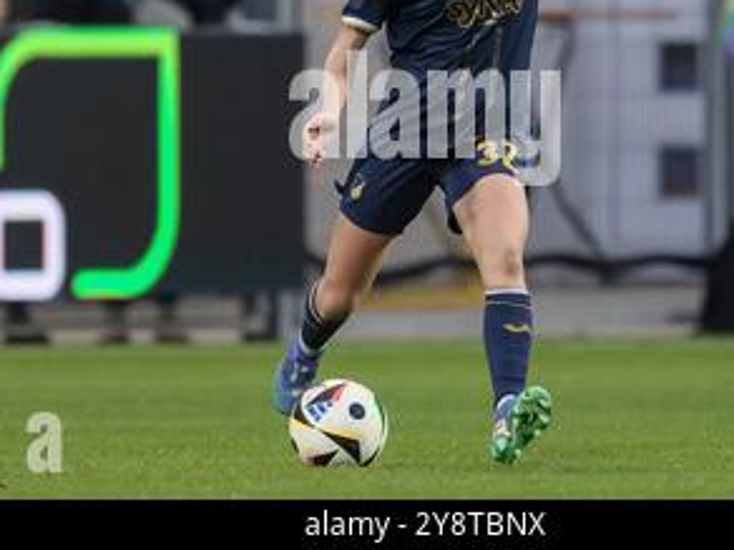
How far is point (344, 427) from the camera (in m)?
10.820
